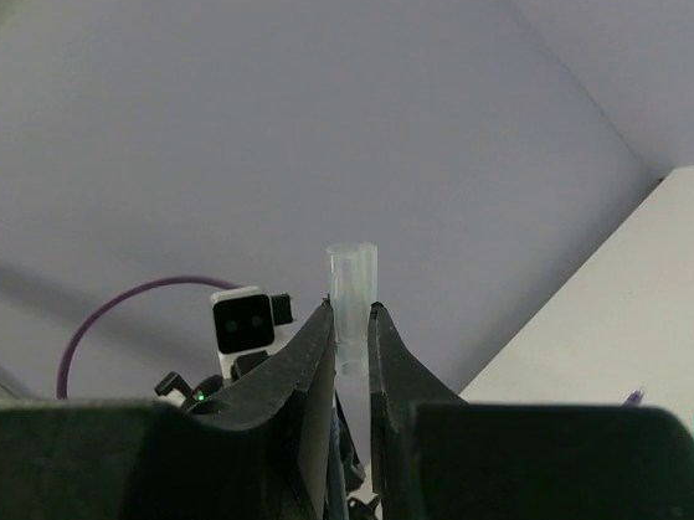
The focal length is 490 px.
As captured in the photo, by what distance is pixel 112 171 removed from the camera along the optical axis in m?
0.739

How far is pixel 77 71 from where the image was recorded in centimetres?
72.7

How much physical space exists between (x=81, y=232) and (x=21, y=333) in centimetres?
16.9

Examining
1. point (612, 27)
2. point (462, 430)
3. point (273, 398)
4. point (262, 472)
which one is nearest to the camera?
point (462, 430)

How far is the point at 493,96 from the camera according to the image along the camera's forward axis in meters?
0.829

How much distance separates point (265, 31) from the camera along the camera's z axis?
2.510ft

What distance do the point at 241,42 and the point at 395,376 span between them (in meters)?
0.780

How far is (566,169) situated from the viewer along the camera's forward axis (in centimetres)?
85.5

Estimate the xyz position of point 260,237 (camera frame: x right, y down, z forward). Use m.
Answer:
(-0.136, -0.035, 0.775)

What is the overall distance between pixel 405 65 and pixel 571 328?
19.48 inches

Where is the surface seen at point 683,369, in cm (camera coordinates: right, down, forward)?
(34.4, 11.2, 47.8)

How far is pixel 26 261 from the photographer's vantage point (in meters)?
0.726

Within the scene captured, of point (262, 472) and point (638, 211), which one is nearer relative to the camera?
point (262, 472)

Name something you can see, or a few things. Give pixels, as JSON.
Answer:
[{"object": "small clear cap", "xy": [350, 288]}]

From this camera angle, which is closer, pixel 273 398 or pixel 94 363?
pixel 273 398

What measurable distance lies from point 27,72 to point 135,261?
0.309m

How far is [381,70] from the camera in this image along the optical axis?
0.797 m

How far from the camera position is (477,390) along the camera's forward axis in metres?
0.755
